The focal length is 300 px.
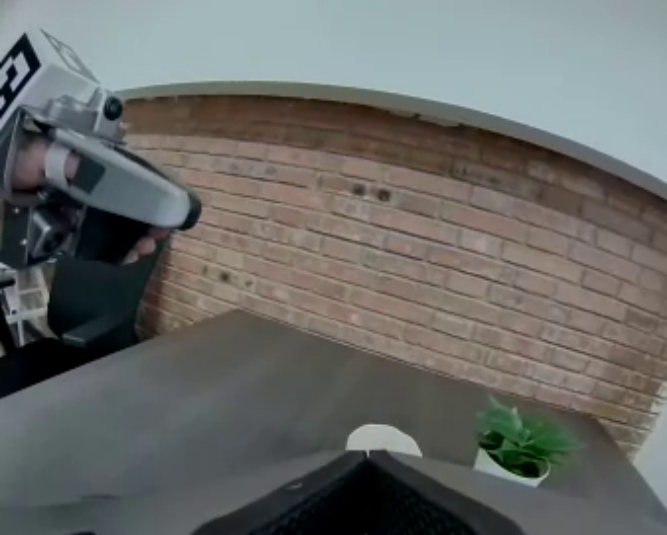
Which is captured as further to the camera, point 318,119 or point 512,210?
point 318,119

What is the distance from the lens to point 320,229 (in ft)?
2.856

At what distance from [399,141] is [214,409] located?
76.7cm

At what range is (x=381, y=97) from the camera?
691mm

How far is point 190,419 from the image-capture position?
43.0cm

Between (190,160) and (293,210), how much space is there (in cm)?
45.7

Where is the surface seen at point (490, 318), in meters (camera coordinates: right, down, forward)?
(0.424, 0.134, 0.729)

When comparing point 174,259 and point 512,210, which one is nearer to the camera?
point 512,210

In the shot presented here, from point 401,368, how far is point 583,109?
2.607 ft

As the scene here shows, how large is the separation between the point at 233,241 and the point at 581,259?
1.036 meters

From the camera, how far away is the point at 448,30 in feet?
1.944

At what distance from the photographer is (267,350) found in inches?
28.72

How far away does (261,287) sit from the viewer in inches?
37.36

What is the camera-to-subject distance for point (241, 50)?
774 mm

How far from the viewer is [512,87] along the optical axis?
56.0cm

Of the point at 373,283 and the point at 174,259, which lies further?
the point at 174,259

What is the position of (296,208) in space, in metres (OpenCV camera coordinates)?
(-0.109, -0.176, 0.891)
